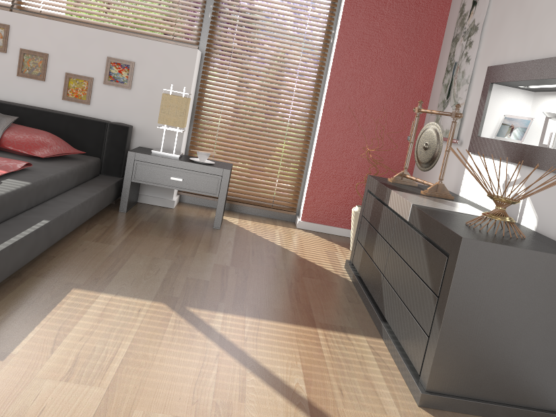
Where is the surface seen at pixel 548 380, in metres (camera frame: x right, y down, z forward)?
(0.95, 0.60, 2.09)

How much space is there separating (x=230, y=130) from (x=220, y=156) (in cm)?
23

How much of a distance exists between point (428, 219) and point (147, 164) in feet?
7.45

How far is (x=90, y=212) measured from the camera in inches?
139

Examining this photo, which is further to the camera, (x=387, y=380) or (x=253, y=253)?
(x=253, y=253)

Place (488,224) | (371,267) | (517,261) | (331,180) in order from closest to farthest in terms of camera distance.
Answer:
1. (517,261)
2. (488,224)
3. (371,267)
4. (331,180)

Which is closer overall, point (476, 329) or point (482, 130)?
point (476, 329)

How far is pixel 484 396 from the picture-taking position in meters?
2.09

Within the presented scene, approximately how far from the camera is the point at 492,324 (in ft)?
6.71

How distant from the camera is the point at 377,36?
14.7 feet

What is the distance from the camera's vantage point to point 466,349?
2.06 meters

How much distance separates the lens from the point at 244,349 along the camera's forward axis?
2.26 m

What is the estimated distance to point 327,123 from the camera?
4.59m

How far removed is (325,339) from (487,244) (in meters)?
0.84

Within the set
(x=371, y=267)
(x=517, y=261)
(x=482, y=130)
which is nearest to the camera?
(x=517, y=261)

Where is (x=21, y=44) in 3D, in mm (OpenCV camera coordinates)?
(-1843, -1184, 4307)

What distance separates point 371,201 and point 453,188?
0.64m

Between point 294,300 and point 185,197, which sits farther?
point 185,197

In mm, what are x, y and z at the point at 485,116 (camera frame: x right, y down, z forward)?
(1200, -530, 3423)

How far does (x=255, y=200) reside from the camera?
4844 mm

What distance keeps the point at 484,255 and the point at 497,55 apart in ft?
6.05

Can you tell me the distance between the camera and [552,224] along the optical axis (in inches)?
98.3

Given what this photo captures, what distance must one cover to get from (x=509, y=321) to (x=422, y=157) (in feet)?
4.67
